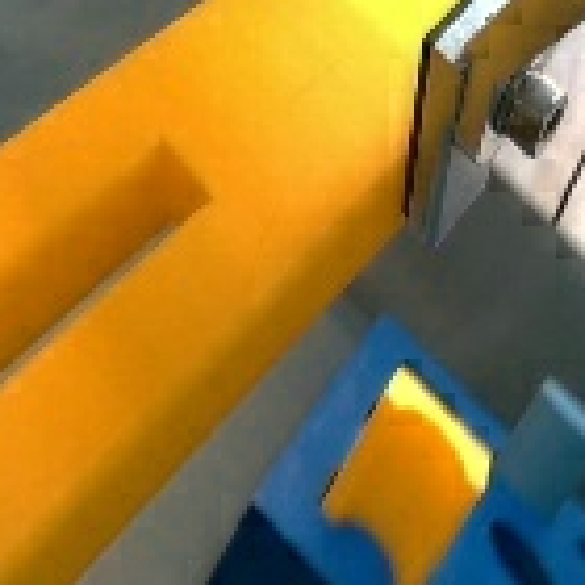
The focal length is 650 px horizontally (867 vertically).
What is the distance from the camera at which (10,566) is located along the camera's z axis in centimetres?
9.0

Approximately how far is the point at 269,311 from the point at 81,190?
0.120 feet

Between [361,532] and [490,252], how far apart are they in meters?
0.301

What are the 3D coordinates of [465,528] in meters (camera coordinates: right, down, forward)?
(0.089, 0.091, 0.340)

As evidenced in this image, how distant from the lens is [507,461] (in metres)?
0.402

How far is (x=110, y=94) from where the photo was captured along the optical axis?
12.1cm

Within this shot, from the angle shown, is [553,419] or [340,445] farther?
[553,419]

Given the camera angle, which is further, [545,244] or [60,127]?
[545,244]

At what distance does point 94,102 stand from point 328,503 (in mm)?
195

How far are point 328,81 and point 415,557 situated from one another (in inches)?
7.62

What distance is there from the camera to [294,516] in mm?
270

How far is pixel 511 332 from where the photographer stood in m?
0.526

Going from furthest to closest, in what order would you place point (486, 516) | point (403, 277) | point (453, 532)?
point (403, 277) > point (486, 516) > point (453, 532)

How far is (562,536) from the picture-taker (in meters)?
0.399

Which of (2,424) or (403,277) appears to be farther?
(403,277)

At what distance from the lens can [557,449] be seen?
385 millimetres

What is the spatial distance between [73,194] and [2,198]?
0.012 meters

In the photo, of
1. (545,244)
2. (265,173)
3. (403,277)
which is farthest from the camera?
(403,277)

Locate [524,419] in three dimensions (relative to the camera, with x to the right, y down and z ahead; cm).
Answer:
(14.2, 5.8, 40.0)

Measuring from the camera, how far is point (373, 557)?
0.282m

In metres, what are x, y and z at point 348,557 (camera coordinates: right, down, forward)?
(0.023, 0.081, 0.272)

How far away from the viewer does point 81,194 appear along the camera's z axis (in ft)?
0.366
